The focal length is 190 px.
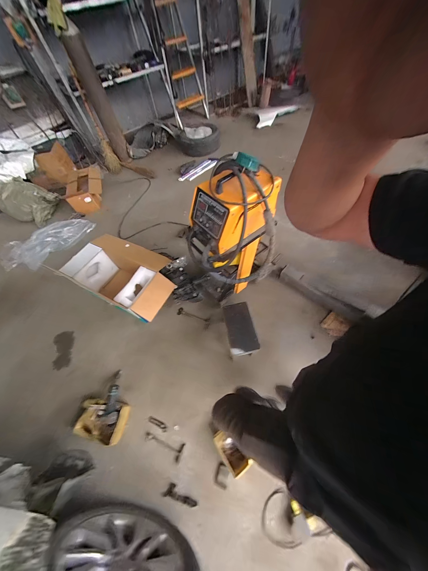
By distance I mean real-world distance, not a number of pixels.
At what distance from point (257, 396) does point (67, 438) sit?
114.5 cm

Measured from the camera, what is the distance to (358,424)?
0.486 metres

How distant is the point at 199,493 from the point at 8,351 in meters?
1.691

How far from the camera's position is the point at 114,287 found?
1808mm

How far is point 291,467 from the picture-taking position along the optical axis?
41.6 centimetres

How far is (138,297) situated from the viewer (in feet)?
4.501

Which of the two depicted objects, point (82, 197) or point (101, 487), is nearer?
point (101, 487)

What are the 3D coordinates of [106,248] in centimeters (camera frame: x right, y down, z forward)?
(-95.7, -32.9, 166.3)

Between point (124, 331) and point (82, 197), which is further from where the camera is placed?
point (82, 197)

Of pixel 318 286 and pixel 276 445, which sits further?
pixel 318 286

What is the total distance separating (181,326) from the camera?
1.491 m

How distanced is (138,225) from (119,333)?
56.44 inches

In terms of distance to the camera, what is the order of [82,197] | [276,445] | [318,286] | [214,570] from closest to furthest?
[276,445], [214,570], [318,286], [82,197]

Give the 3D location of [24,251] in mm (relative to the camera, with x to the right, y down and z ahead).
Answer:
(-1932, -352, 1915)

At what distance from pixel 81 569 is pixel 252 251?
5.355ft

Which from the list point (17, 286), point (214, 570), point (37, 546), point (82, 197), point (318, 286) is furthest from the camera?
point (82, 197)

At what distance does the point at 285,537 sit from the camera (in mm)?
902

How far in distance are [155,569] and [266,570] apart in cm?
55.3

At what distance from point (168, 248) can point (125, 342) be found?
101.2cm

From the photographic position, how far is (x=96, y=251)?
1639 mm

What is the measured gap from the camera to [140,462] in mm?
1072

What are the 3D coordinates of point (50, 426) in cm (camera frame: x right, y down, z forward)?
(-105.0, 90.3, 120.1)

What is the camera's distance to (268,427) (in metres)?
0.516
